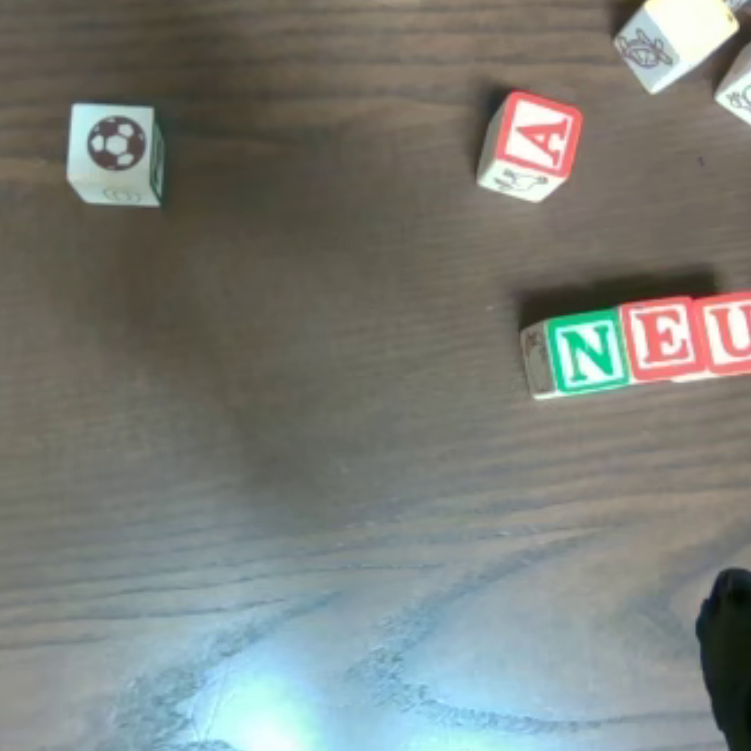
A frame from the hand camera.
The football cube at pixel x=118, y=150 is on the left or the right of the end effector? left
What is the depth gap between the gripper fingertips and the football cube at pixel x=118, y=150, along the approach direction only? 8.2 in
